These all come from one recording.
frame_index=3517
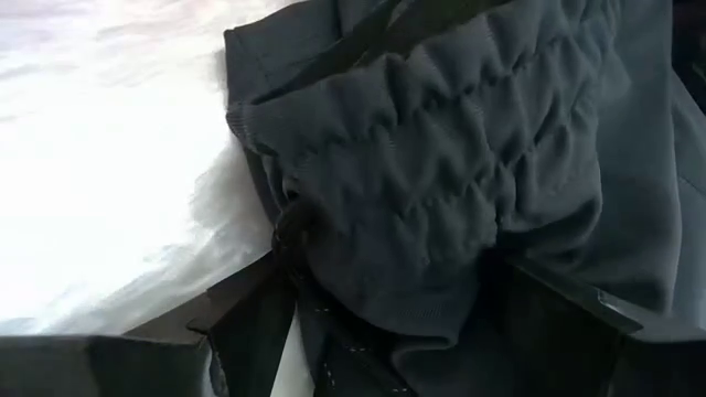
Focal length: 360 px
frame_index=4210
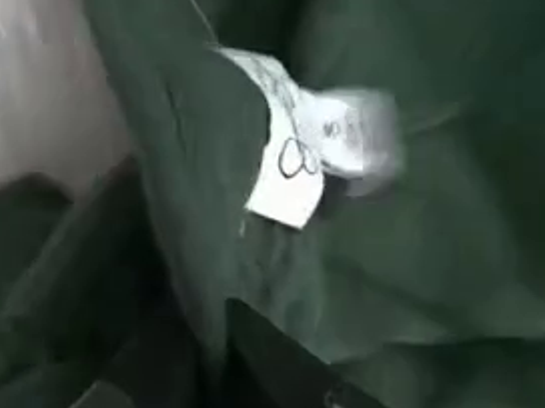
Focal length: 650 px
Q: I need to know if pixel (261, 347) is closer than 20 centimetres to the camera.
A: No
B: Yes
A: B
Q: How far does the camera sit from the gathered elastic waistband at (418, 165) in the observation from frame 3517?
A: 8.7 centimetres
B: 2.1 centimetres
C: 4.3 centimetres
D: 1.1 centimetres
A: A
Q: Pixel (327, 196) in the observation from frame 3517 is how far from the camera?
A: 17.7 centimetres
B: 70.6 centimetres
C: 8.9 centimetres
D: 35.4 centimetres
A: C
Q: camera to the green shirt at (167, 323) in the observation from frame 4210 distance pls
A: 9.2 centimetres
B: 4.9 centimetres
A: A
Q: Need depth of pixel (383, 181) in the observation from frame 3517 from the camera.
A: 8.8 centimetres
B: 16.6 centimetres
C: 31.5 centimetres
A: A
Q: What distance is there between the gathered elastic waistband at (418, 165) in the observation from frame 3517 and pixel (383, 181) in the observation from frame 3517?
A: 0.9 centimetres
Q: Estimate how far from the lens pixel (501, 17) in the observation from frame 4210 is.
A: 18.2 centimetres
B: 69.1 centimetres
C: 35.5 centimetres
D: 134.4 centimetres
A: A
